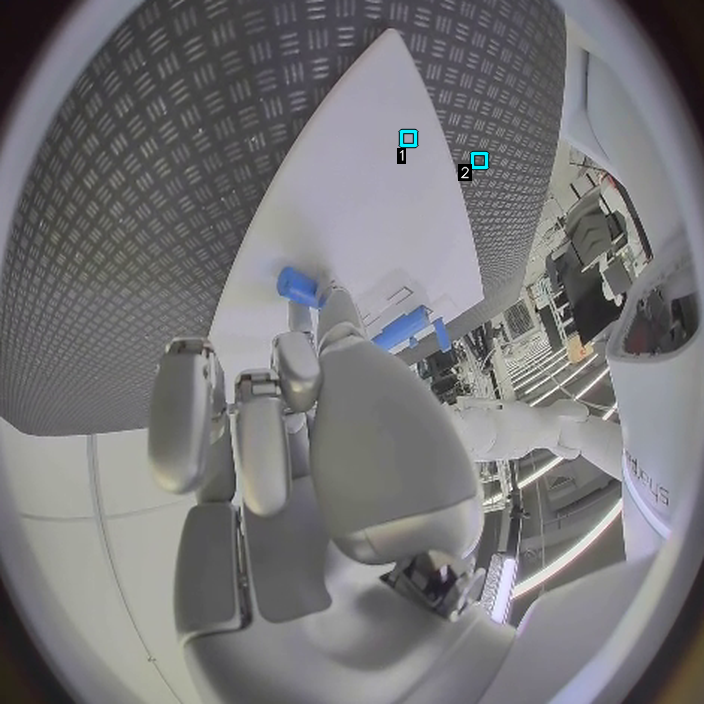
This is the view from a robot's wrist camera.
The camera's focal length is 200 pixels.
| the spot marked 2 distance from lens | 3.3 inches. |
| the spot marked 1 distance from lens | 2.7 inches. |
